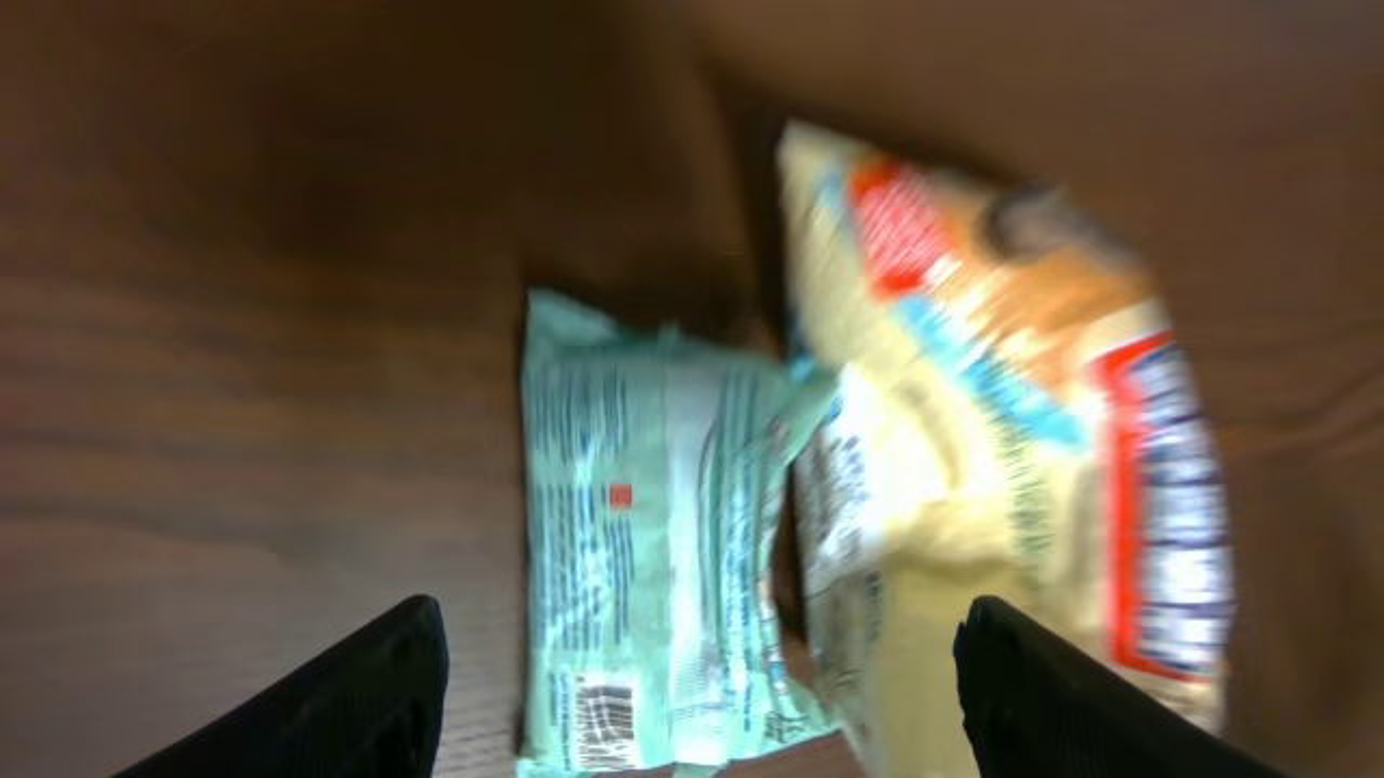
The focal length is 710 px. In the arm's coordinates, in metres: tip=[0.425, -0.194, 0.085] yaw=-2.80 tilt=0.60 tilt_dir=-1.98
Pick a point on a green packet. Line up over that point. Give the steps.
Green packet: at (671, 420)
Going straight down, the gripper lands at: (554, 521)
Offset right in the image ≈ 0.023 m
Offset up in the image ≈ 0.024 m
Image right, in the arm's axes = (cos(yaw), sin(yaw)) = (cos(-2.80), sin(-2.80)) = (-0.942, -0.335)
Image up, in the arm's axes = (-sin(yaw), cos(yaw)) = (0.335, -0.942)
Move = offset right × image right + offset up × image up = 0.023 × (-0.942, -0.335) + 0.024 × (0.335, -0.942) = (-0.014, -0.030) m
New position = tip + move = (0.425, -0.194) + (-0.014, -0.030) = (0.411, -0.224) m
Length of the move = √((-0.014)² + (-0.030)²) = 0.033 m
Lined up before the move (within 0.02 m)? 0.033 ≥ 0.02, so no
